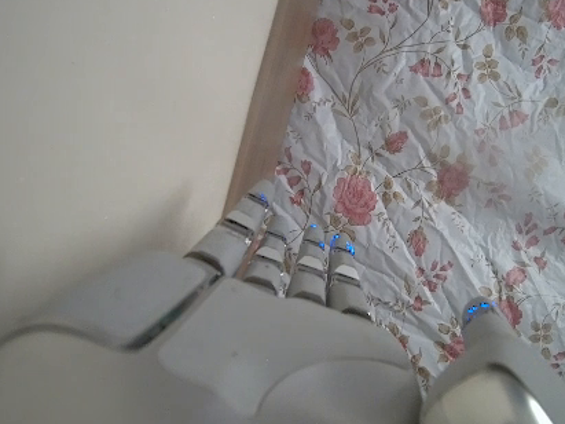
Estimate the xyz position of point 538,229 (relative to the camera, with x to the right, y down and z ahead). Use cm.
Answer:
(45.3, 2.7, 47.0)

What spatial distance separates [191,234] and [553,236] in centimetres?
58.8

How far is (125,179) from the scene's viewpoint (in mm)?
160

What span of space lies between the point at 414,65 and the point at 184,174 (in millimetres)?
465

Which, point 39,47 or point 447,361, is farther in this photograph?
point 447,361

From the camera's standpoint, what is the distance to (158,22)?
0.155 m

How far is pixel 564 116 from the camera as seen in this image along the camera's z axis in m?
0.465

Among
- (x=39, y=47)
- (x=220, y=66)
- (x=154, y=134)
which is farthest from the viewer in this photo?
(x=220, y=66)

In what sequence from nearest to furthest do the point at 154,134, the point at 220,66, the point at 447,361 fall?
the point at 154,134, the point at 220,66, the point at 447,361

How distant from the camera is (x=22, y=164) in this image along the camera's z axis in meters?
0.113

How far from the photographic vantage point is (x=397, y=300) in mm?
498

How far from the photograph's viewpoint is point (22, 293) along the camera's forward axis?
125 millimetres

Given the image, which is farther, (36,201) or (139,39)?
(139,39)

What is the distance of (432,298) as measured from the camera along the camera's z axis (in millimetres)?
489

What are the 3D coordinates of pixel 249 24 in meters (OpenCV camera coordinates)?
(-0.022, -0.130, 0.247)

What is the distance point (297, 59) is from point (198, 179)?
1.143 feet

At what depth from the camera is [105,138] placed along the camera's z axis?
14.2 centimetres

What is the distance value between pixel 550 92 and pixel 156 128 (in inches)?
24.74

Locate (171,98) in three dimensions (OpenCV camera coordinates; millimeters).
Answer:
(-56, -54, 178)

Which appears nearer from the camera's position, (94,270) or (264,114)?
(94,270)

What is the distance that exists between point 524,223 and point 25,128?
0.623m

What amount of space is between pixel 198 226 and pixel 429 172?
41.7 cm

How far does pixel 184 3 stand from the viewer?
0.170 meters
